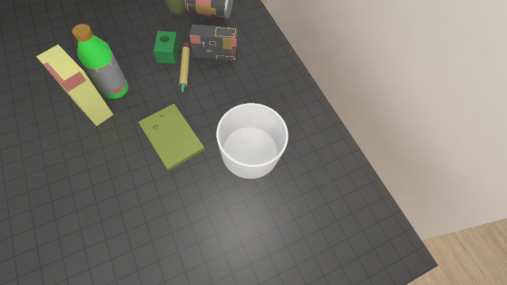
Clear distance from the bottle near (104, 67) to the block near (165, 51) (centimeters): 8.5
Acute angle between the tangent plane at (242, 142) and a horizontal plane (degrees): 0
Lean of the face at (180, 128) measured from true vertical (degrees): 90
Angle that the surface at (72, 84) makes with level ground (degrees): 90
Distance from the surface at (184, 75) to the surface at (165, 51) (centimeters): 7.2
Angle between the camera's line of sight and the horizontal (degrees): 64
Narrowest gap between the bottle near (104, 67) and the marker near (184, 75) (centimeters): 11.6
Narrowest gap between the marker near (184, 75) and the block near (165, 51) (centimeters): 1.2
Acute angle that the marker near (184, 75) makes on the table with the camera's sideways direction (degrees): 88
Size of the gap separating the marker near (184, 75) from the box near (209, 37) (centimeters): 0.8
